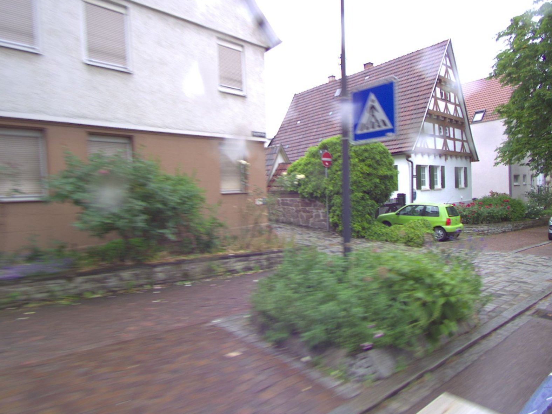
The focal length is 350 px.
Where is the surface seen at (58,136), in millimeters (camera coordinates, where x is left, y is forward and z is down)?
(4160, 6719, -1306)

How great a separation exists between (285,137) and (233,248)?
66.9ft

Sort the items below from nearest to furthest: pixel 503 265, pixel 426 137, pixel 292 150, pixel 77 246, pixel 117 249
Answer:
pixel 117 249
pixel 77 246
pixel 503 265
pixel 426 137
pixel 292 150

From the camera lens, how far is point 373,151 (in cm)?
1313

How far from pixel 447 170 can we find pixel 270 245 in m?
16.8

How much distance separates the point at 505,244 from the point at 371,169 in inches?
214

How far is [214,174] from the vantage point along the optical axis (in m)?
9.14

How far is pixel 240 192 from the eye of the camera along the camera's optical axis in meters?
9.70

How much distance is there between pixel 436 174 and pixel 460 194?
377cm

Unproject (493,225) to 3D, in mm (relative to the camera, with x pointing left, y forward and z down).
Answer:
(-10316, 16344, 850)

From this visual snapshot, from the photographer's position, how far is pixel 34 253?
6.33 m

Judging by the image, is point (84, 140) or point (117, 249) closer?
point (117, 249)

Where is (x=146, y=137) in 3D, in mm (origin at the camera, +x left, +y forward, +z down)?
(2920, 7875, -1516)

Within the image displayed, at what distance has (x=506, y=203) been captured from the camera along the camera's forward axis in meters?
20.1

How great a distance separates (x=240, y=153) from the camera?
32.5 feet

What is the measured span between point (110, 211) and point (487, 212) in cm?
1858

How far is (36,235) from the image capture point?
256 inches

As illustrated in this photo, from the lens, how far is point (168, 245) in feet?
25.2

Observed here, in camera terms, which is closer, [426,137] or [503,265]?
[503,265]

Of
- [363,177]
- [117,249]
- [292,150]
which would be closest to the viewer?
[117,249]

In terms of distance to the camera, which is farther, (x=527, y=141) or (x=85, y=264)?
(x=527, y=141)

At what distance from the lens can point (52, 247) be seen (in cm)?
634

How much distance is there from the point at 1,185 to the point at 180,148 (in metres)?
3.52
